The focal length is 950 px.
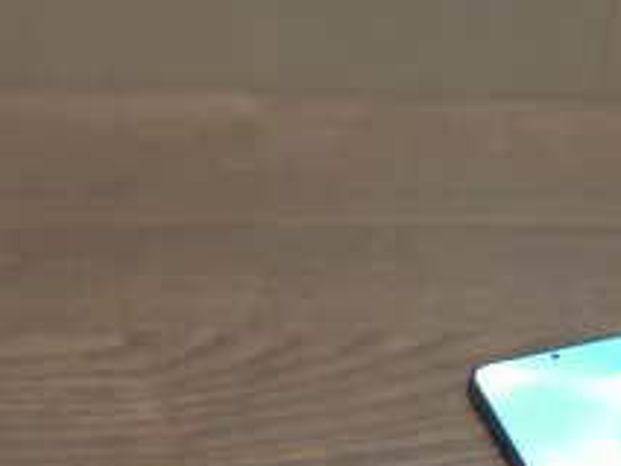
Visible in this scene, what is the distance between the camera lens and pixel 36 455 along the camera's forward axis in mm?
354

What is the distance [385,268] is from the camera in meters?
0.444

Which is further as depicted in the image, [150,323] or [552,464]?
[150,323]

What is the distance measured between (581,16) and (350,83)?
0.503 feet

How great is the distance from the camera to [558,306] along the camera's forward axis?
41.3cm

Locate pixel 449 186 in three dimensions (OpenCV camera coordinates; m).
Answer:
(0.075, -0.025, 0.509)

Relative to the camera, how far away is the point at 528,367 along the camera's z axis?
14.34 inches

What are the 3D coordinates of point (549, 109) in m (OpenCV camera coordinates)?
(0.152, -0.079, 0.594)

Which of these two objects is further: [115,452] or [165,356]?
[165,356]

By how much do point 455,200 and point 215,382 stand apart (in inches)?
6.95

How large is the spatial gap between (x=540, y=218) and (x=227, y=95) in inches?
9.06

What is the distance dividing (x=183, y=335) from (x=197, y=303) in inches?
0.92

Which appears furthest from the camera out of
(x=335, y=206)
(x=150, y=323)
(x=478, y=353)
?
(x=335, y=206)

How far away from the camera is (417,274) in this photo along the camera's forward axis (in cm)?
43.8

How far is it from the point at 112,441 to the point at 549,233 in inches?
9.00

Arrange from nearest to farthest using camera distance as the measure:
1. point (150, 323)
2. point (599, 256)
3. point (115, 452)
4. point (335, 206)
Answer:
point (115, 452)
point (150, 323)
point (599, 256)
point (335, 206)

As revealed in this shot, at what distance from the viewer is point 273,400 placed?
0.370 m

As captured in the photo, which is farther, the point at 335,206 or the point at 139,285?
the point at 335,206

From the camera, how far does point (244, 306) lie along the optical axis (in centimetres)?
42.4

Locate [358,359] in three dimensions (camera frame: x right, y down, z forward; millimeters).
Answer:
(20, 50, 388)

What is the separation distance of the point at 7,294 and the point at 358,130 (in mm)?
222

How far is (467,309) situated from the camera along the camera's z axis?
41.4 cm

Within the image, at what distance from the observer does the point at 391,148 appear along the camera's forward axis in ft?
1.799
